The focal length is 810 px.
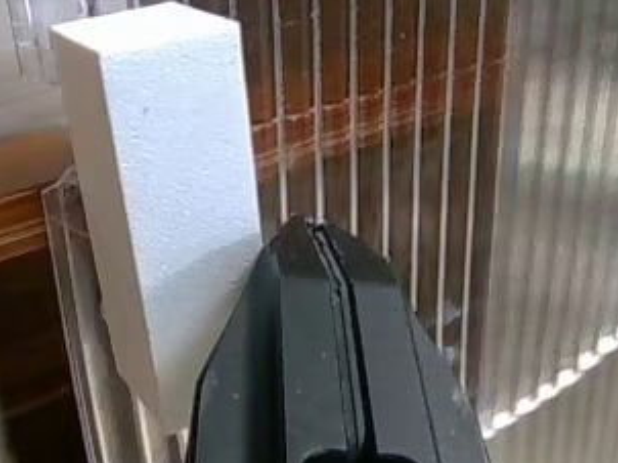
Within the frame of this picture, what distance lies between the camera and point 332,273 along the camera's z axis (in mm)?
89

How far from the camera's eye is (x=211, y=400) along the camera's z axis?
0.233 feet

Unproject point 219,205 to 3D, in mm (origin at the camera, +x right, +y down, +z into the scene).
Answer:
(-11, -3, 95)

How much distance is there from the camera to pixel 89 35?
8.9 cm

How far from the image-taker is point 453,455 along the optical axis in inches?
2.75

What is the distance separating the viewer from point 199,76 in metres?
0.091

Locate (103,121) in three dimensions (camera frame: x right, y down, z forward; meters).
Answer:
(-0.023, -0.012, 0.088)

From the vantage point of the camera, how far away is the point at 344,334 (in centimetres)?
8.0

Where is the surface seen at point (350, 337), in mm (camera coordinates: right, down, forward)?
(4, 10, 80)

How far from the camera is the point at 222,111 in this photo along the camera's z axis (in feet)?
0.304

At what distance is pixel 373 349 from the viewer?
0.256 ft

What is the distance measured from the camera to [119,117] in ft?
0.284

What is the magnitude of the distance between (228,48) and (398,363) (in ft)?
0.134

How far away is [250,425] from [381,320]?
1.9 centimetres
